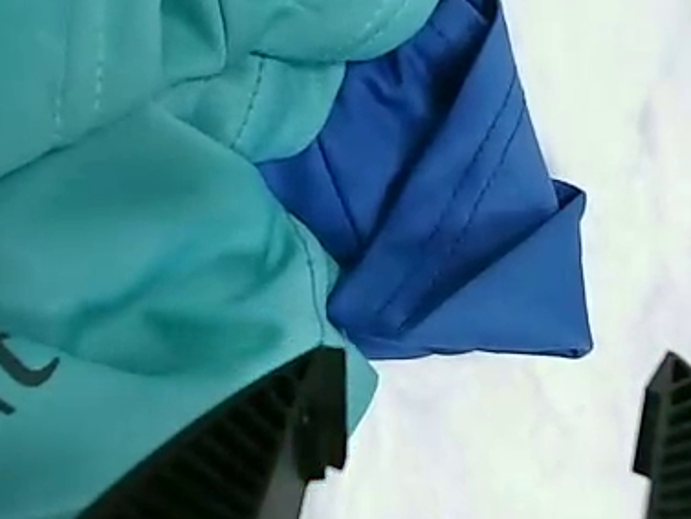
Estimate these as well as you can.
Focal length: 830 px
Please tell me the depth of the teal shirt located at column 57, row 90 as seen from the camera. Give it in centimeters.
Approximately 13.3cm.
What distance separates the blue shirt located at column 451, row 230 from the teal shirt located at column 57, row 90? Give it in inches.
My estimate is 3.6in.
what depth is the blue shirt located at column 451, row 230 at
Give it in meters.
Maybe 0.190m.
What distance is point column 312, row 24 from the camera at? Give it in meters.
0.172m or so.
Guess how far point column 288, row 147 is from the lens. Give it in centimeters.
Around 19.1cm.
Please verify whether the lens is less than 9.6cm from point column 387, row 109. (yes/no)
No
